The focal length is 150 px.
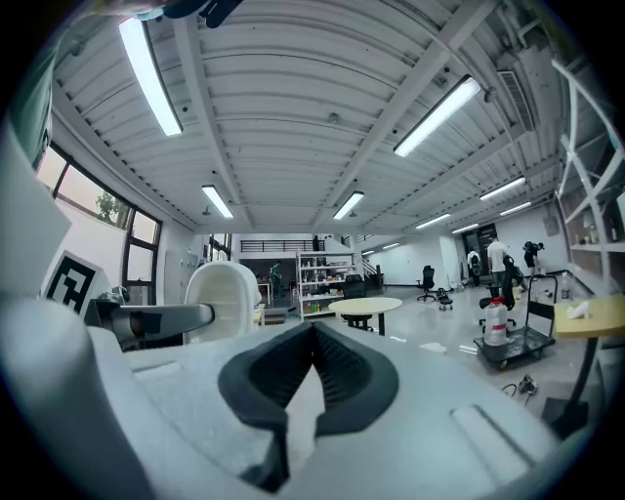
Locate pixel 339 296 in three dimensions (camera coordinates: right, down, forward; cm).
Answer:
(66.0, 133.6, 400.6)

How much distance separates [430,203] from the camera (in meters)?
3.460

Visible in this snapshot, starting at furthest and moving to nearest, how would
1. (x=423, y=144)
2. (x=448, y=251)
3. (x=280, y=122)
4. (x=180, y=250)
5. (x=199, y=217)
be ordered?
1. (x=448, y=251)
2. (x=199, y=217)
3. (x=180, y=250)
4. (x=423, y=144)
5. (x=280, y=122)

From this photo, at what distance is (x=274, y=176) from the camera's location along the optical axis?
232.9 cm

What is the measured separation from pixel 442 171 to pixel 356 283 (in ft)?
9.259

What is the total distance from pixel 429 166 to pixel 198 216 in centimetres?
543.4

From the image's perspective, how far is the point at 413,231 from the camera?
532.8 centimetres

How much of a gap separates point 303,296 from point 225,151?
11.928ft

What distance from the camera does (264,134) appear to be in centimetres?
148.1

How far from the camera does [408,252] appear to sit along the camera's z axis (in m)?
5.783

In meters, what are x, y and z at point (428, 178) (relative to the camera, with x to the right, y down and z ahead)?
(2.271, -1.437, 2.377)

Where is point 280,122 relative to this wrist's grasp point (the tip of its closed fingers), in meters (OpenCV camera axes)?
(-0.396, -1.505, 1.246)

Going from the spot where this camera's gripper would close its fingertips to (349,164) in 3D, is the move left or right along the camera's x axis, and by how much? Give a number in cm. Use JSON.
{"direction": "right", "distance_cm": 53.3}

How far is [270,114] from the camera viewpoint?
1236 millimetres

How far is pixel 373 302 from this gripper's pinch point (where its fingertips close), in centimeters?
214.0

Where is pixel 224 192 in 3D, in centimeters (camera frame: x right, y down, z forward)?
(-184.8, -113.4, 257.4)

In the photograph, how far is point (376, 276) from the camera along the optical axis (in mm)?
6269

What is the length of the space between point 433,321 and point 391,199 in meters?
3.059

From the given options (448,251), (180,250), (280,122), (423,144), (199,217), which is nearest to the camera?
(280,122)

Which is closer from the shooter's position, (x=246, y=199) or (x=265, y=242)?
(x=246, y=199)

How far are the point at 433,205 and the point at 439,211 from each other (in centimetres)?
74.6

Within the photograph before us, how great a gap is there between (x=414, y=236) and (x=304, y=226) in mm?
4715

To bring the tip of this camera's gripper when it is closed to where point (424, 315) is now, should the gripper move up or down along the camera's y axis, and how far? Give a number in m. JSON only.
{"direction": "down", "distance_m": 1.633}

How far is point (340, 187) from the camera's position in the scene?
8.273 feet

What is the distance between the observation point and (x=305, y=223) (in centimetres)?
461.5

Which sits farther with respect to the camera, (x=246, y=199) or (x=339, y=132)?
(x=246, y=199)

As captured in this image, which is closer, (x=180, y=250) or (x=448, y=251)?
(x=180, y=250)
